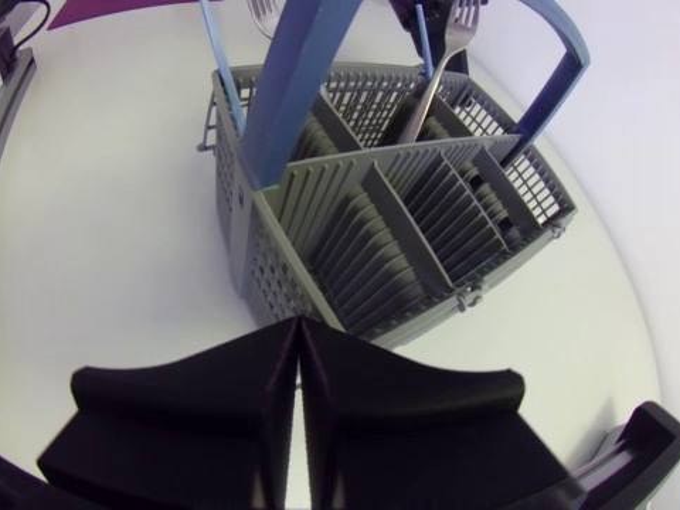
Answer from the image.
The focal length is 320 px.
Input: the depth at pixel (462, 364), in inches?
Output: approximately 9.5 in
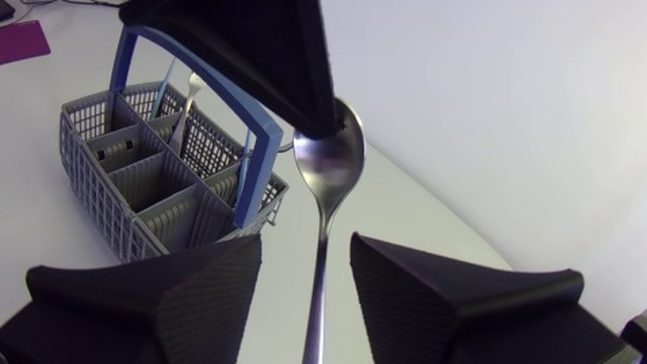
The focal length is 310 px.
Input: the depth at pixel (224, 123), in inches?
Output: approximately 21.2 in
